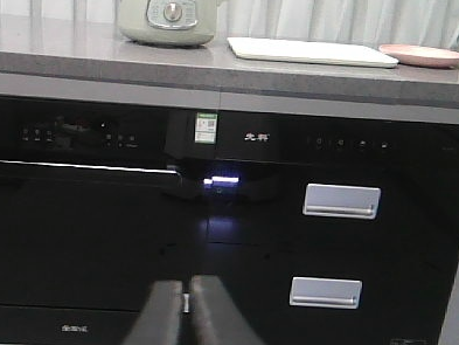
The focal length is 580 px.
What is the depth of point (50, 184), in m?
1.248
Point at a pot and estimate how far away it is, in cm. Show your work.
Location: (160, 14)
Opposite edges: (118, 12), (216, 16)
Apparent size = √((216 - 118)² + (16 - 12)²) = 98 px
Actual size ≈ 23.4 cm
Distance from the camera = focal length × actual size / apparent size = 580 × 23.4 / 98 = 138.5 cm
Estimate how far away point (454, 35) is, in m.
1.772
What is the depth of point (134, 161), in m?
1.245
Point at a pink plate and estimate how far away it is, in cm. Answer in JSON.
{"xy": [414, 53], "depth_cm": 146.1}
